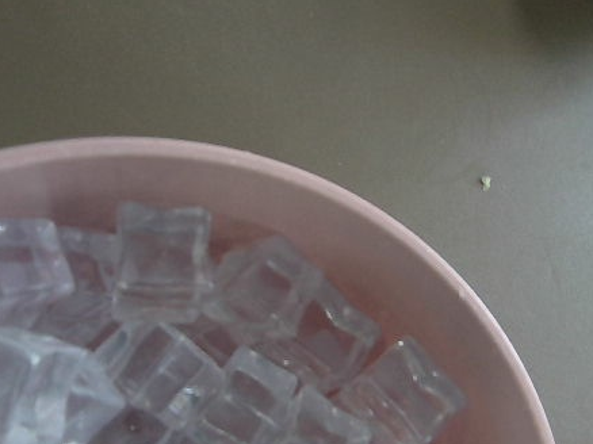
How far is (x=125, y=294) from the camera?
0.504ft

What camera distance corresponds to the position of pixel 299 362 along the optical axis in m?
0.17

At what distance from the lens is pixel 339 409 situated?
0.562ft

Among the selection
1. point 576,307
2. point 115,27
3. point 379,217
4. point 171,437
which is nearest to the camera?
point 379,217

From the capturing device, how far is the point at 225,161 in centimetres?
12.6

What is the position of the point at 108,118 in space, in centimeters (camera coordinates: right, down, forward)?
(-6.4, -3.6, 21.8)

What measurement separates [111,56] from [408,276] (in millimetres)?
134

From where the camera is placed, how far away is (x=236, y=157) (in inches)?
4.99

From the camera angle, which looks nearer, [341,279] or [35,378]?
[35,378]

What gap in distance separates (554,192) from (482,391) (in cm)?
15.1

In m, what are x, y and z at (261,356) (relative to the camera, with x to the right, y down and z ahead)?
(-0.010, 0.037, 0.171)

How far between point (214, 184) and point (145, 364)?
54 millimetres

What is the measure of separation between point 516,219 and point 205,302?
0.16 meters

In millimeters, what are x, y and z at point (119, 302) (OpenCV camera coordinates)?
(-44, 20, 154)

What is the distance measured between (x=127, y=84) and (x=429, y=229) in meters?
0.13

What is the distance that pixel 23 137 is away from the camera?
0.682ft

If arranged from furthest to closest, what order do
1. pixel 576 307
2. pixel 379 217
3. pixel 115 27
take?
pixel 576 307, pixel 115 27, pixel 379 217

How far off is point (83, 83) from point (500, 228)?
0.18 meters

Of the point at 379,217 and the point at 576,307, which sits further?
the point at 576,307

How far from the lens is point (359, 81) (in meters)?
0.25

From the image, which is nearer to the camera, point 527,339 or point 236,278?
point 236,278

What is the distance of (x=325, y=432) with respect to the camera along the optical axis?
0.17 metres

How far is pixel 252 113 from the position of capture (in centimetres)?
23.6
